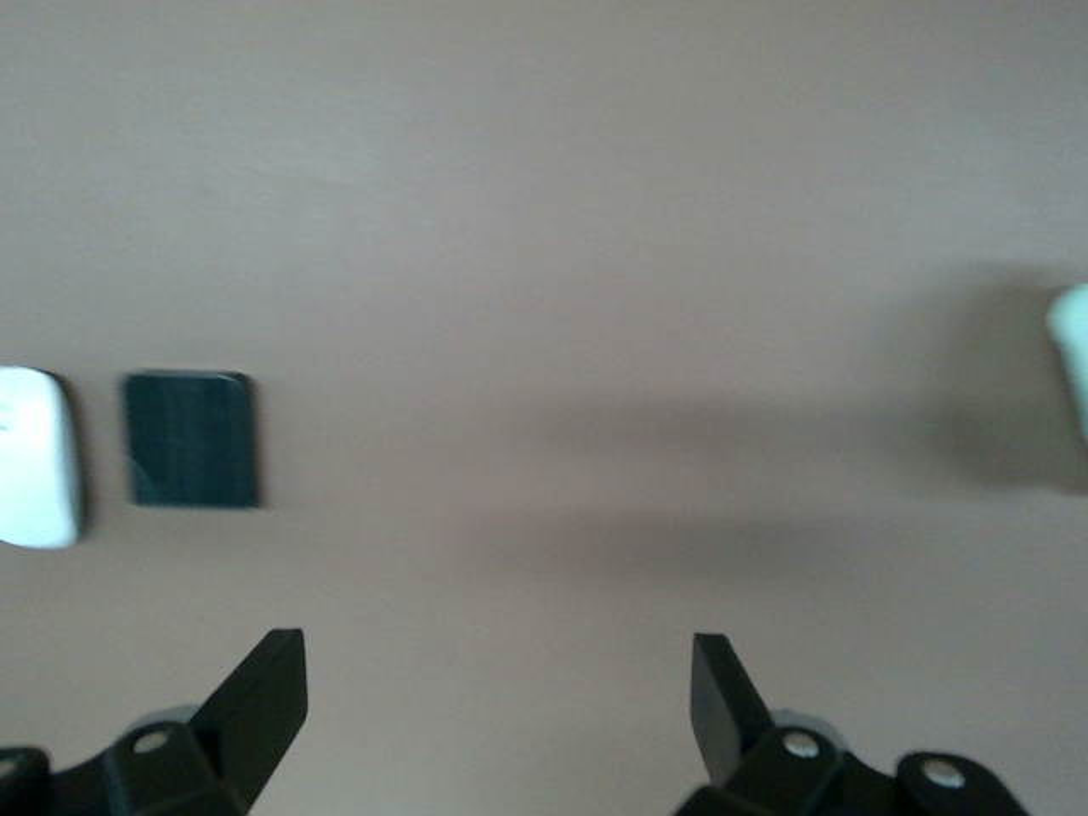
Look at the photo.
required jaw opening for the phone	3.0 inches
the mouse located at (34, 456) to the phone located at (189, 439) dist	3.6 inches
